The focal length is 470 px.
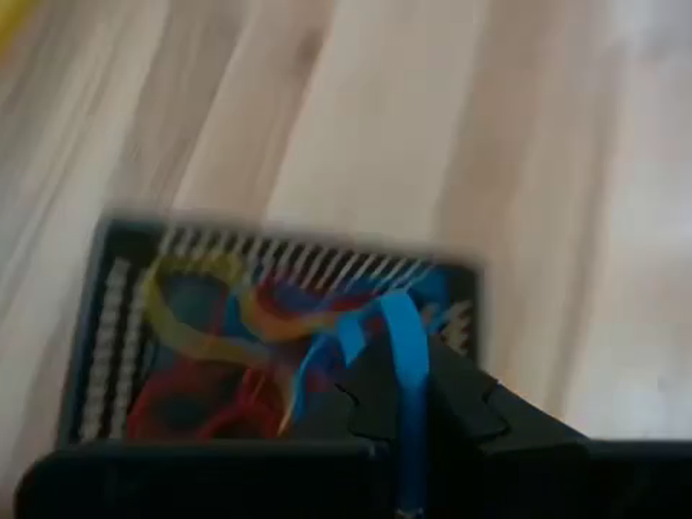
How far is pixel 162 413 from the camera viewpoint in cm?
21.0

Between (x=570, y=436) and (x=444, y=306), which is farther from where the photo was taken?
(x=444, y=306)

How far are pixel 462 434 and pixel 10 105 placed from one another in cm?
25.7

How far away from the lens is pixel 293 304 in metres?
0.216

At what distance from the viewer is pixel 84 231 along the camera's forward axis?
0.222 metres

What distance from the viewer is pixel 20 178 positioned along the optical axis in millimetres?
220

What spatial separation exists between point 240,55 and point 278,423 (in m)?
0.192

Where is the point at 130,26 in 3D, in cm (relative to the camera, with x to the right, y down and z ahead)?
(-11.1, -12.0, 24.4)

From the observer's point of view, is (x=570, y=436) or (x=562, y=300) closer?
(x=570, y=436)

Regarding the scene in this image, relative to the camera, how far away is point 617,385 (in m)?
0.271

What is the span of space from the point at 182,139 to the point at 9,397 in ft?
0.461

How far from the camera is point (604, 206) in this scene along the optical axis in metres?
0.292

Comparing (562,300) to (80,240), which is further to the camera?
(562,300)

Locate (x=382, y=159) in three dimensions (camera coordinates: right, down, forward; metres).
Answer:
(0.021, -0.056, 0.263)

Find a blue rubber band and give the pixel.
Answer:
(400, 353)

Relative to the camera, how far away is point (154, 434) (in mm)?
207

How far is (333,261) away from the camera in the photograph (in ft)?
0.678

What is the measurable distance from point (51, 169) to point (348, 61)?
16.4 cm
